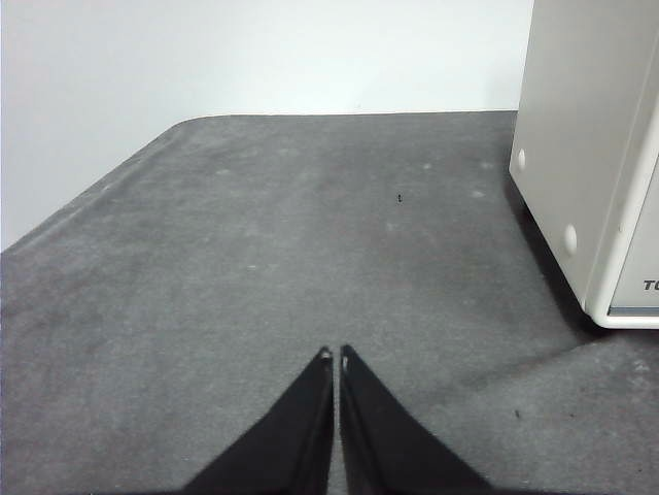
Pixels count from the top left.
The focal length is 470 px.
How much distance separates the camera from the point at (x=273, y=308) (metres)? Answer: 0.332 m
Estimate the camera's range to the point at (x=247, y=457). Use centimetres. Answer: 7.3 cm
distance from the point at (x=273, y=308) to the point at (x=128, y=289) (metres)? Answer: 0.120 m
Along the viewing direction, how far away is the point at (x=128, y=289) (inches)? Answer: 14.3 in
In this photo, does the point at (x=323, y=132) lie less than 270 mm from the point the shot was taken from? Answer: no
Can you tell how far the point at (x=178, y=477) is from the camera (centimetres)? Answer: 22.7 cm
